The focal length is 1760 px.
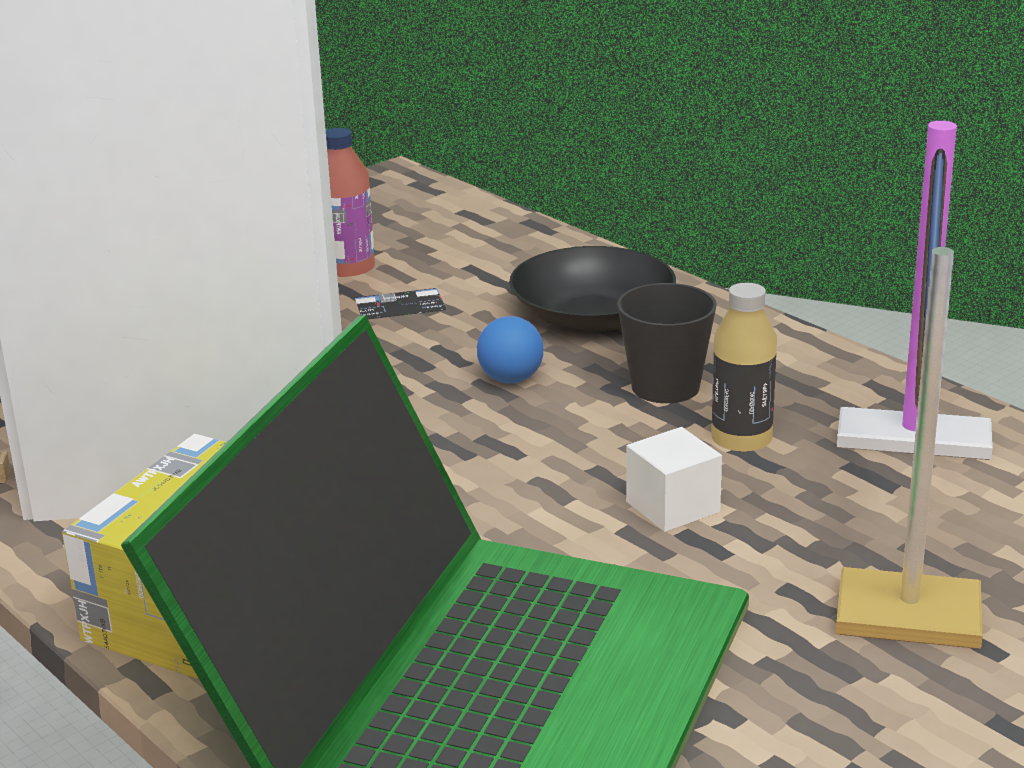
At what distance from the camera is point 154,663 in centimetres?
126.6

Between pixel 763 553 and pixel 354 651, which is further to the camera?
pixel 763 553

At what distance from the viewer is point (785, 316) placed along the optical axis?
5.720ft

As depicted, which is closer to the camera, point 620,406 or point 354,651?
point 354,651

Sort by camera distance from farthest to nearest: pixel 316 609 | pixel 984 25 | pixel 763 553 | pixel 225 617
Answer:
pixel 984 25 > pixel 763 553 > pixel 316 609 > pixel 225 617

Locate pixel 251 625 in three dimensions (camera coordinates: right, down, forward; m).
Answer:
(-0.167, 0.155, 1.128)

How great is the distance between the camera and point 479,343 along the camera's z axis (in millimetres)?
1615

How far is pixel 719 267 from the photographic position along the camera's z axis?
3925 mm

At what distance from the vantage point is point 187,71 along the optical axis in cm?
128.2

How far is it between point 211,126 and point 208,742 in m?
0.45

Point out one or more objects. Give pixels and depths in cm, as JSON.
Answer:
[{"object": "laptop", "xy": [408, 602], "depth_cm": 127.9}, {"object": "card", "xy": [400, 303], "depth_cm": 179.3}]

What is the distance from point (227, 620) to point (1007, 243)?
9.339ft

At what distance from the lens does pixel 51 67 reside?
4.168 ft

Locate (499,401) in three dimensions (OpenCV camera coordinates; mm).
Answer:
(-11, 16, 1604)

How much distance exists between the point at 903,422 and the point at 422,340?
0.48 m

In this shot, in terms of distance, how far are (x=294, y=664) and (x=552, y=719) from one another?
0.18 m

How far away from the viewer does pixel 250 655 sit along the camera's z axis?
44.11 inches

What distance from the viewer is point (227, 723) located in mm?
1097
